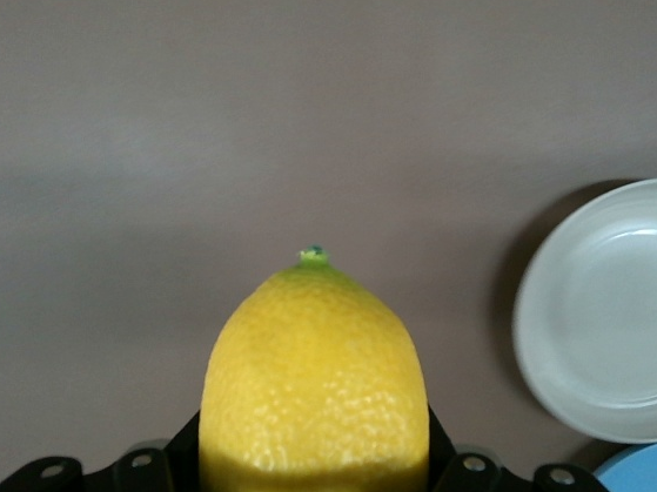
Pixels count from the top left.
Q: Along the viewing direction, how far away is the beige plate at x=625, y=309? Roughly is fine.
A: It's 33 centimeters away.
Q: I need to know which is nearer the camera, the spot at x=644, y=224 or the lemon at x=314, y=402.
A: Should be the lemon at x=314, y=402.
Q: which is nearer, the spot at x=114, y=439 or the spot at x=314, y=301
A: The spot at x=314, y=301, it seems.
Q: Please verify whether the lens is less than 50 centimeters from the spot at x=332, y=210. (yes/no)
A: yes
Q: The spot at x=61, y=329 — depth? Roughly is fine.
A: It's 37 centimeters away.
